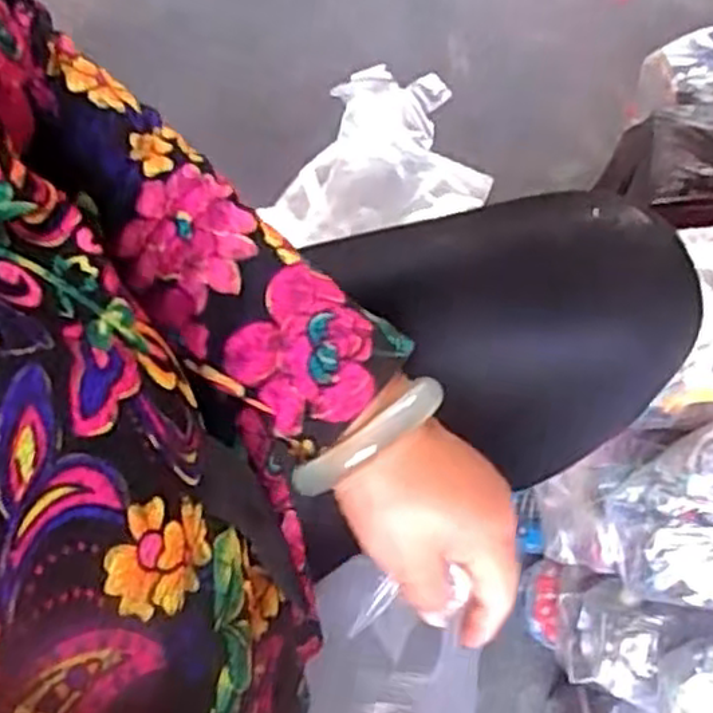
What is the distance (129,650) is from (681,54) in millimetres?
879

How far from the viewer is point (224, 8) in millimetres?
1097

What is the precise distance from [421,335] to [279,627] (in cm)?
17.5

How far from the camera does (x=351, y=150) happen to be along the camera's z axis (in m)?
0.954

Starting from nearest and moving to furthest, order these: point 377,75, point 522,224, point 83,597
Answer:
point 83,597, point 522,224, point 377,75

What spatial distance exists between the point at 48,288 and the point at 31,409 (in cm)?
4.4

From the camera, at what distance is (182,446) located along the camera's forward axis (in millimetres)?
278

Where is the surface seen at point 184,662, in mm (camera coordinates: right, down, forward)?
(-53, 95, 264)

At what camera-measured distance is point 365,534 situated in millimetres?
370

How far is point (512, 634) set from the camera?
802 millimetres

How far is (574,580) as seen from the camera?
29.11 inches

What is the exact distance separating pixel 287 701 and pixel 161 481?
186 mm

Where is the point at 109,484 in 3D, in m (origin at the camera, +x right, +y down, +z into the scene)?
(-0.069, 0.036, 0.243)

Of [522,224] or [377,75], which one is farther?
[377,75]

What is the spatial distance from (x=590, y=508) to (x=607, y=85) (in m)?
0.542

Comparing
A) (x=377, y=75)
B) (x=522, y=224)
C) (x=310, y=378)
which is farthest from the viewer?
(x=377, y=75)

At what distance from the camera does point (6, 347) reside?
0.226 metres

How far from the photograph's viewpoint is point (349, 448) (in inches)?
14.10

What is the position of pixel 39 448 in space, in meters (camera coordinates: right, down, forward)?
(-0.082, 0.025, 0.227)

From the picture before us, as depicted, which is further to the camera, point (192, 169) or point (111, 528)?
point (192, 169)

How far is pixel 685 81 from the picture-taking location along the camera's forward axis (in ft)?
2.992

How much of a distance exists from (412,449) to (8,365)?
0.182 metres
